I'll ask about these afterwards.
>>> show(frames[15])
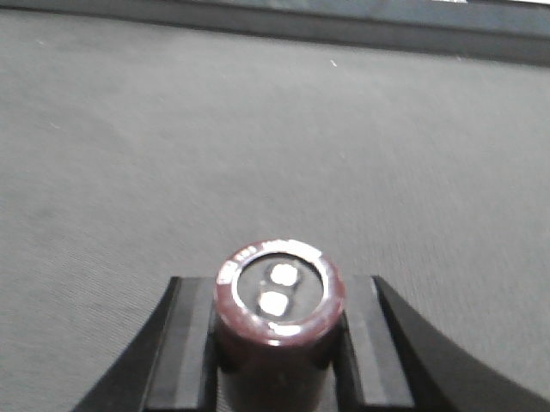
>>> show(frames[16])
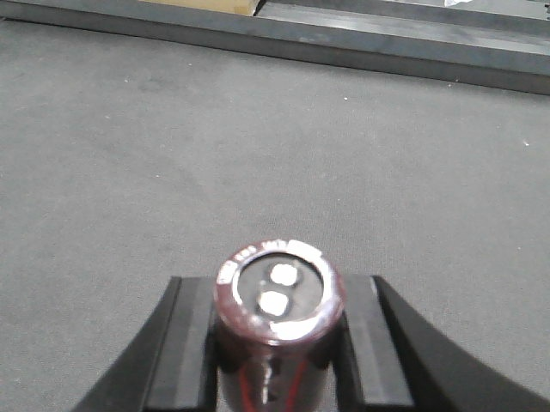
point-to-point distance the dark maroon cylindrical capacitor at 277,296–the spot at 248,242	43 cm
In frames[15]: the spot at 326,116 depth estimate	45 cm
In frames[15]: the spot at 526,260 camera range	28 cm
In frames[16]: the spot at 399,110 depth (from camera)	75 cm
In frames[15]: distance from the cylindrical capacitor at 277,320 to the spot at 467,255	22 cm
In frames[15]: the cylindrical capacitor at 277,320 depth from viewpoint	9 cm
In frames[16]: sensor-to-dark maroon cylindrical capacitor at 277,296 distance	10 cm
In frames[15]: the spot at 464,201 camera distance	34 cm
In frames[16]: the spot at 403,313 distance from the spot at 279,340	3 cm
